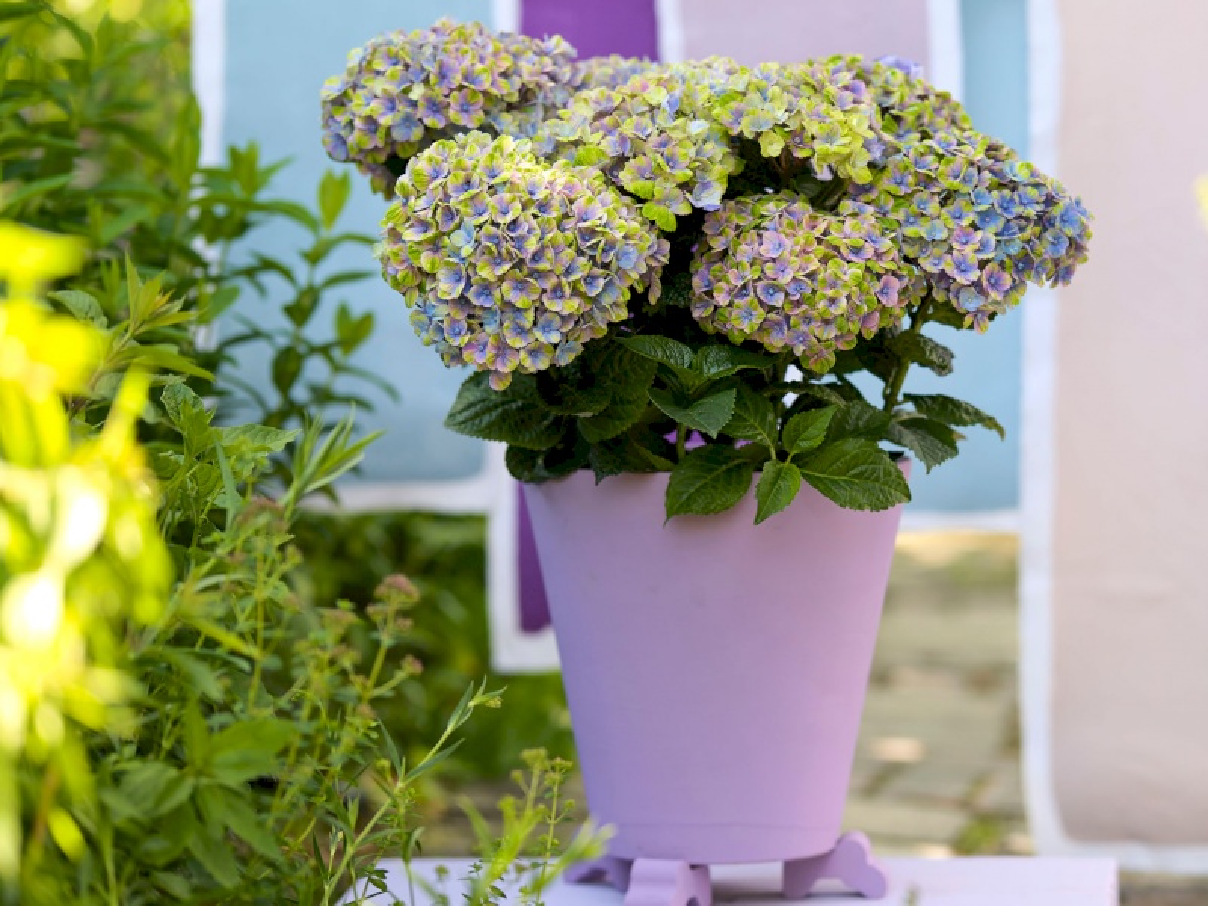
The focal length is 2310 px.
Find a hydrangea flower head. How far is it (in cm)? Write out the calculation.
Location: (511, 255)
Endpoints: (384, 224), (656, 289)
Apparent size = sqrt((656 - 384)^2 + (289 - 224)^2) = 280 px
Real size ≈ 16.0 cm
Distance = focal length * real size / apparent size = 2310 * 16.0 / 280 = 132.0 cm
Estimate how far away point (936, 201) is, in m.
1.400
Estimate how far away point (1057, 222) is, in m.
1.413
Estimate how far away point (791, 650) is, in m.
1.459
